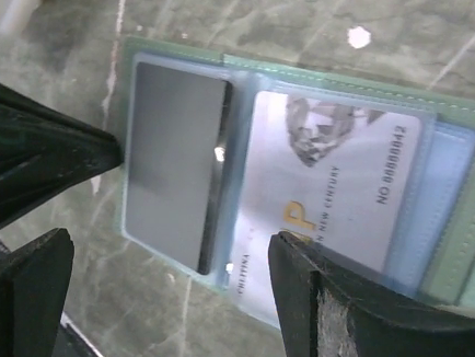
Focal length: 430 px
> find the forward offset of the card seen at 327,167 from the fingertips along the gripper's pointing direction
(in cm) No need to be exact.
roughly 2 cm
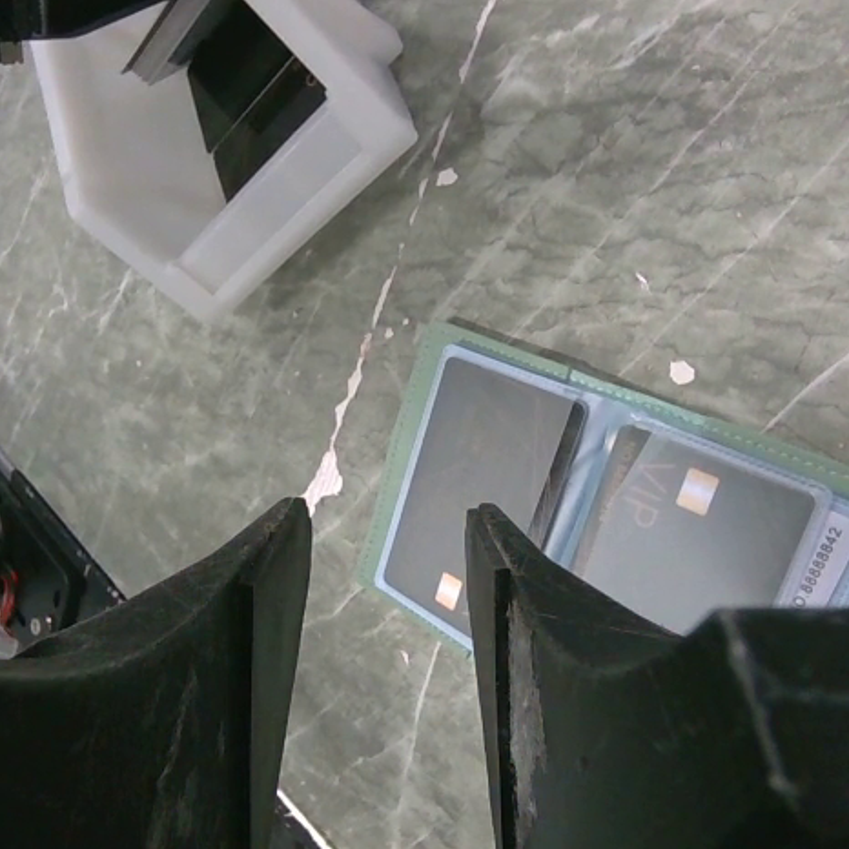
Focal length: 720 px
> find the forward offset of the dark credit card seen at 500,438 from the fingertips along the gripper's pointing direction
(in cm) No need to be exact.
roughly 6 cm
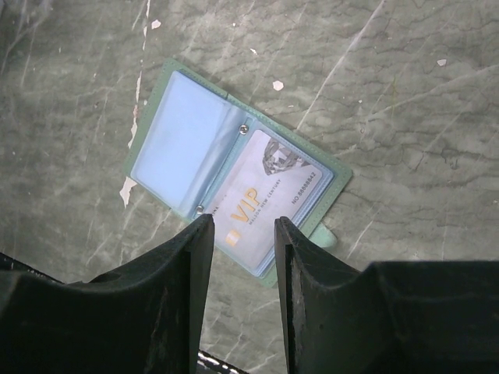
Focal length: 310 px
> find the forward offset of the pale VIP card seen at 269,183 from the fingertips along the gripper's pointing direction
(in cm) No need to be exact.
roughly 5 cm
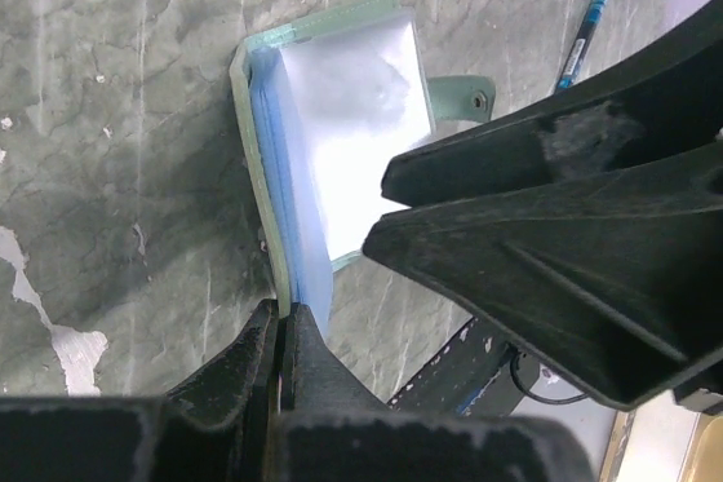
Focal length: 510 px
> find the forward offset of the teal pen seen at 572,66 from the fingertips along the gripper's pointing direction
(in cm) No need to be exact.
roughly 25 cm
